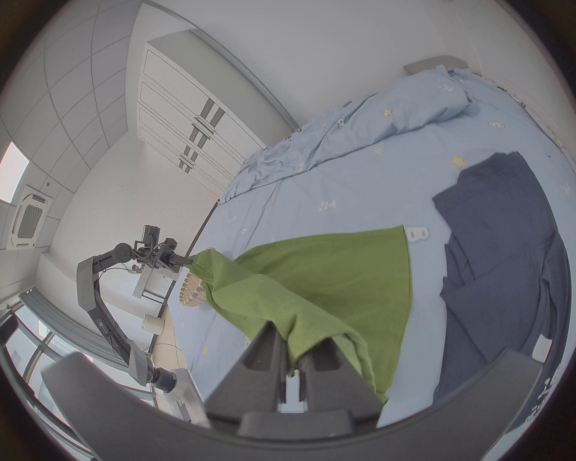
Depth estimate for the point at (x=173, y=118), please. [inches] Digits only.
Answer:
45.5
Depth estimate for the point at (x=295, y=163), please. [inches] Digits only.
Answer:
24.7
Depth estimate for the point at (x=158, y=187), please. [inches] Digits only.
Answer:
86.1
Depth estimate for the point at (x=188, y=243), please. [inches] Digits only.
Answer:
117.1
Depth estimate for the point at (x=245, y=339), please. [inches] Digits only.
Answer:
13.2
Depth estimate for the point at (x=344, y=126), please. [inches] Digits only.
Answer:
18.8
